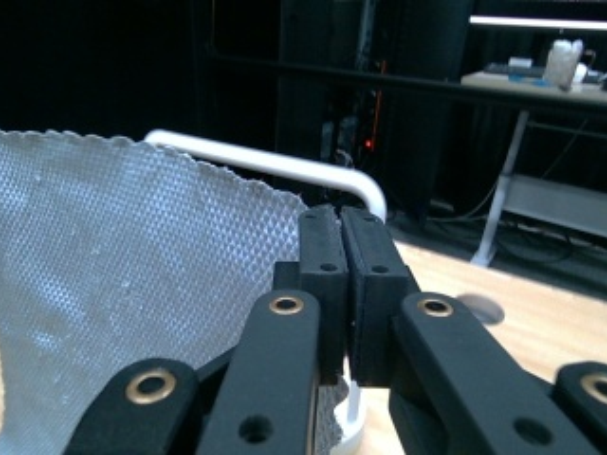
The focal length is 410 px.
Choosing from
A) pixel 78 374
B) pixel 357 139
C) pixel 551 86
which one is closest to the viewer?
pixel 78 374

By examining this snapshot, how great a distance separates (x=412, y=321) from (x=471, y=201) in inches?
81.09

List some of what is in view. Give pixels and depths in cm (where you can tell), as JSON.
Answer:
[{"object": "rack", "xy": [281, 169]}, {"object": "cloth", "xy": [118, 256], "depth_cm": 17.7}]

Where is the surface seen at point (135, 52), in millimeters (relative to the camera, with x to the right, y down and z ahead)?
(-540, -565, 1318)

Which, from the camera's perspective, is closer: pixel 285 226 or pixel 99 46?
pixel 285 226

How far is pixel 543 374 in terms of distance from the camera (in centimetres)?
34.3

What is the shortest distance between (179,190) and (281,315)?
10.7cm

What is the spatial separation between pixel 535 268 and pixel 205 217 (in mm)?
1801

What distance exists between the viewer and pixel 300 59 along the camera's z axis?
1.53 metres

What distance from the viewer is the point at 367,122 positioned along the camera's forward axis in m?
2.07

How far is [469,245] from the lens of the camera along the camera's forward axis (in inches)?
71.32

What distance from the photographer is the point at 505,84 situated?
3.452 feet

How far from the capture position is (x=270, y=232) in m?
0.14

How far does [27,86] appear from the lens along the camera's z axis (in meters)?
1.11

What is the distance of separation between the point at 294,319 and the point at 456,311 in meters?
0.03

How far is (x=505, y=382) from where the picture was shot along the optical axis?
0.179 feet

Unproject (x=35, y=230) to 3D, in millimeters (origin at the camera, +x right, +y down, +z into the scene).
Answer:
(-125, 1, 190)

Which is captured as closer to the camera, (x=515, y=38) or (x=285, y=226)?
(x=285, y=226)
